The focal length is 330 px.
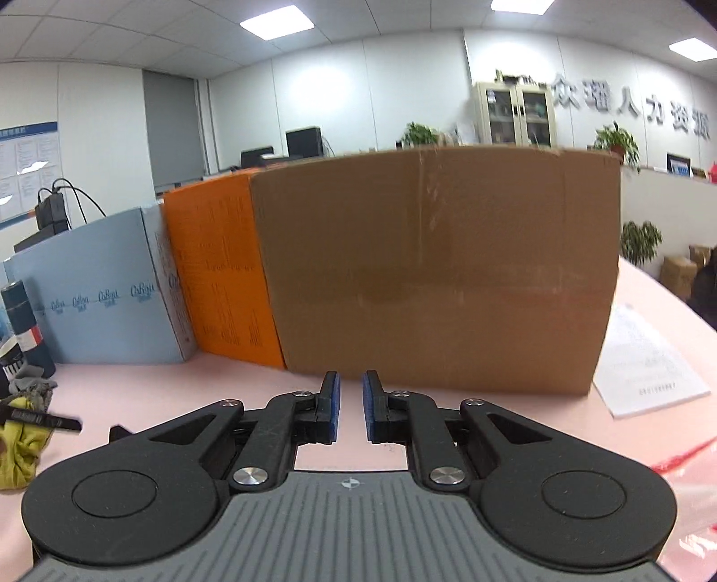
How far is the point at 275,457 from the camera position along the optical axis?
63mm

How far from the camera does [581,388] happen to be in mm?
315

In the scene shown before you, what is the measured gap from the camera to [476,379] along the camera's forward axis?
1.169 ft

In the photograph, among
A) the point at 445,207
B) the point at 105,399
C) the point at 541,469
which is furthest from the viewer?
the point at 105,399

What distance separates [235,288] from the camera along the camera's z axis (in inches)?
17.74

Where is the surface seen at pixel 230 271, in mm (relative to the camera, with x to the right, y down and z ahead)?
(-166, -44, 443)

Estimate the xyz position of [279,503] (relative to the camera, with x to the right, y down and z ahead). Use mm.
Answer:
(-12, 35, 49)

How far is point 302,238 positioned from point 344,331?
0.394 ft

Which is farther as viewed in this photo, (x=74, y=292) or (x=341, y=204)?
(x=74, y=292)

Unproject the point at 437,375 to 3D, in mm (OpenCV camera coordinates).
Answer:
(104, 85, 371)

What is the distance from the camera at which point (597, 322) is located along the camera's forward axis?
28.1cm

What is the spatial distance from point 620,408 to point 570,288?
0.553 ft

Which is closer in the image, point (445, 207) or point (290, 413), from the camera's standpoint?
point (290, 413)

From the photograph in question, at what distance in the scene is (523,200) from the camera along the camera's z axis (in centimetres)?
26.8

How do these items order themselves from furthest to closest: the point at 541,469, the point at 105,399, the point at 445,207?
the point at 105,399, the point at 445,207, the point at 541,469

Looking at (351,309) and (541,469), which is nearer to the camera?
(541,469)

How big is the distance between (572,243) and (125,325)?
0.655 m

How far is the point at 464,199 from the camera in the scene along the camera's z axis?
29.0cm

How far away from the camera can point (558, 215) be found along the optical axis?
0.260 metres

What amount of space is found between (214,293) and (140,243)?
149 mm

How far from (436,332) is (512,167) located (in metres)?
0.190

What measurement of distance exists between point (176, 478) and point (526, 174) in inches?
12.79

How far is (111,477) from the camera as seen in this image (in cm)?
4.7
